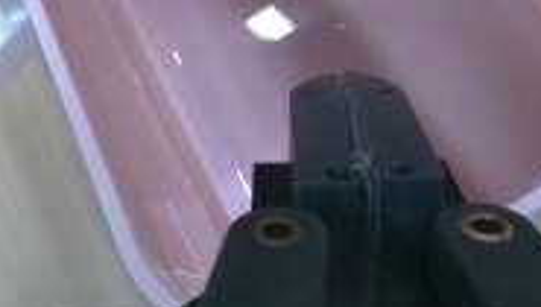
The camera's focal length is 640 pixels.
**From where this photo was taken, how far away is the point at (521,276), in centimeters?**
6.3

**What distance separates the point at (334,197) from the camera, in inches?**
3.2

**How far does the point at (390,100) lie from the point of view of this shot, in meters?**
0.101

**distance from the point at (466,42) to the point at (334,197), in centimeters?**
17.8

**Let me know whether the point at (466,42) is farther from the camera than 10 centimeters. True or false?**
True.

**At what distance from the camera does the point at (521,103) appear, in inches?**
8.9

